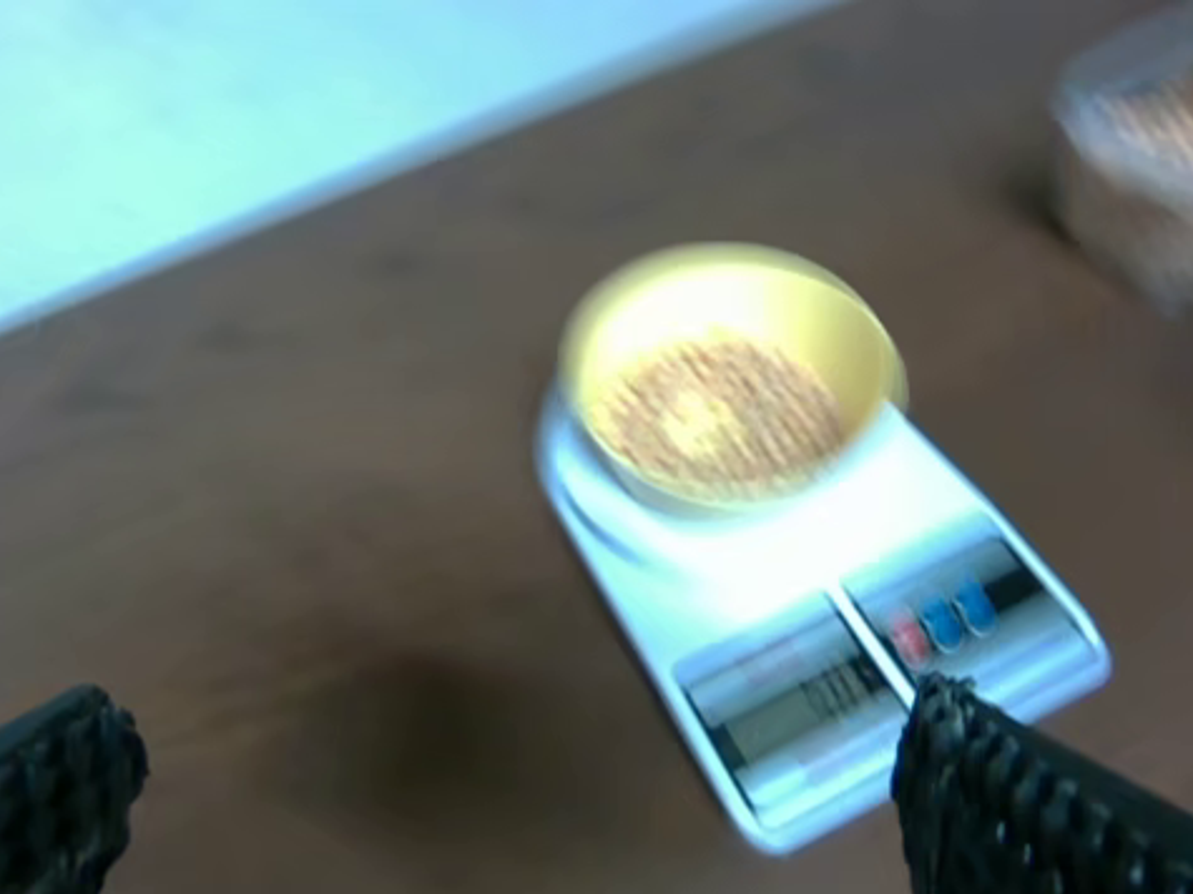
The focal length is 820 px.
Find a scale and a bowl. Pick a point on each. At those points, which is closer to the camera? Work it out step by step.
Scale: at (787, 611), depth ~ 30.5 cm
Bowl: at (704, 292), depth ~ 34.3 cm
Depths: 30.5 < 34.3
Closer to the camera: scale
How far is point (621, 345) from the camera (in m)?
0.340
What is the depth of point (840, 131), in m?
0.507
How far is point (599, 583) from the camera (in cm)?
32.6
